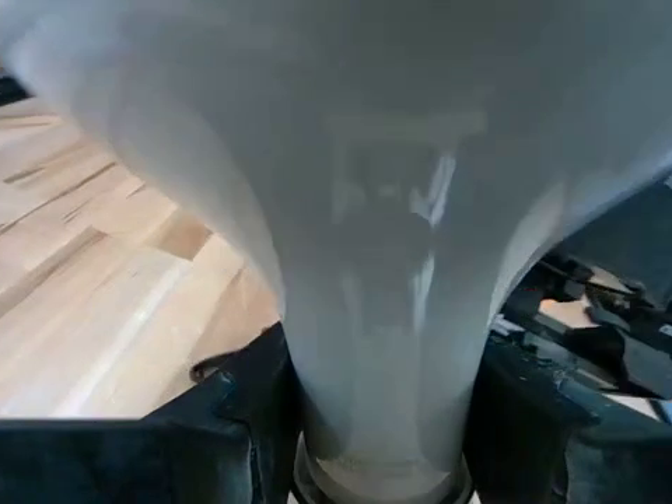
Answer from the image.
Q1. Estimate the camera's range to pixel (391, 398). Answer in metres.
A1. 0.069 m.

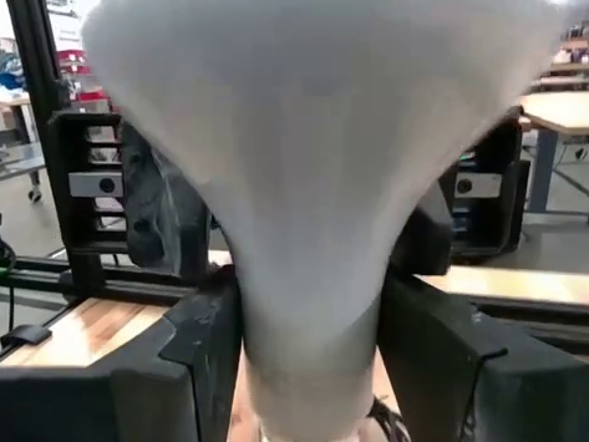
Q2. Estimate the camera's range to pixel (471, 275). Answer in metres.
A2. 0.557 m.

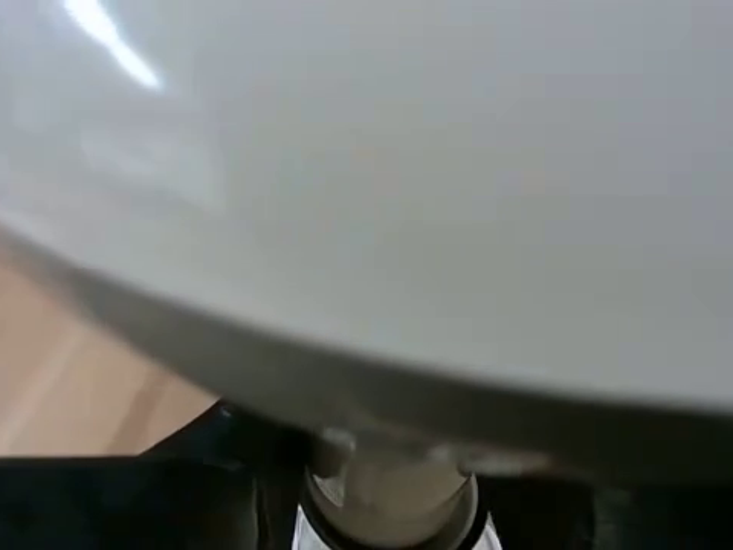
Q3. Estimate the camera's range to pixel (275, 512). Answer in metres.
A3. 0.068 m.

